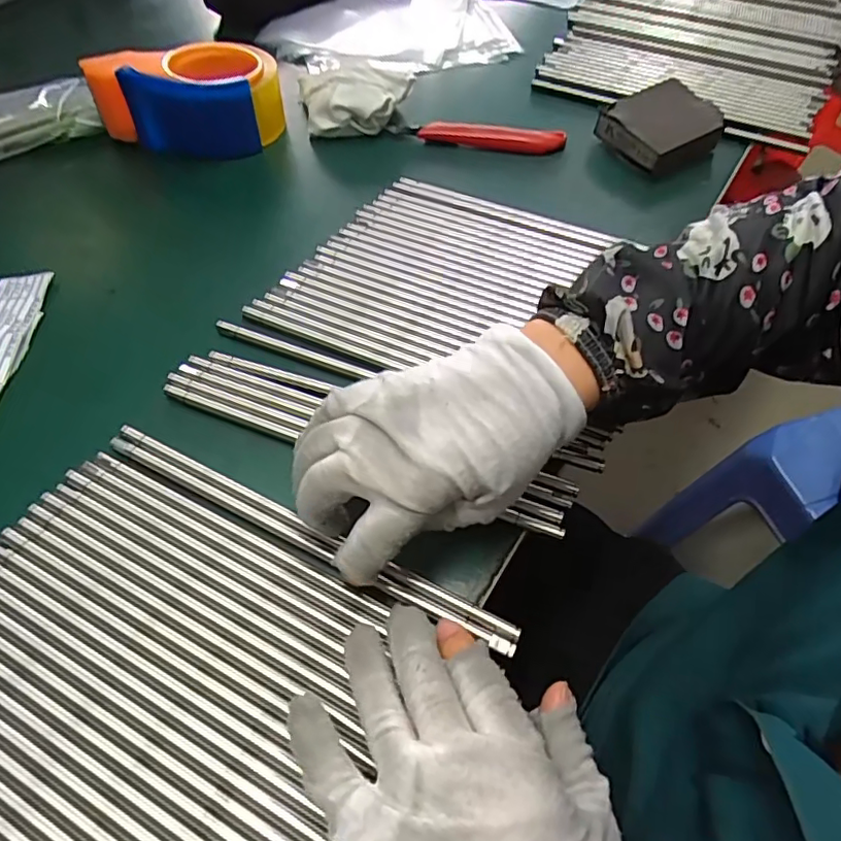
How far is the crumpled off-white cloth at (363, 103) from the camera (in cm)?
50.7
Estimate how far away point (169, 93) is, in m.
0.455
